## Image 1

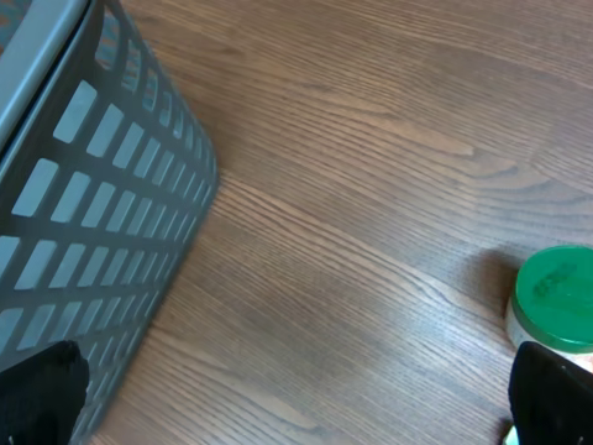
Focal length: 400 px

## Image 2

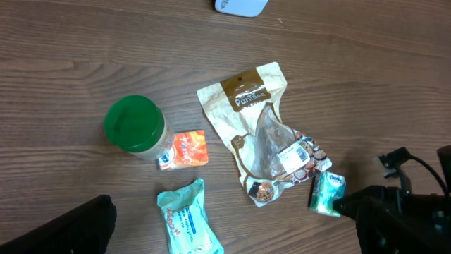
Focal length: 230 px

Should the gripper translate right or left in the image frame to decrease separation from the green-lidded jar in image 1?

right

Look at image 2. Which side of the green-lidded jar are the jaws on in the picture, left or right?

right

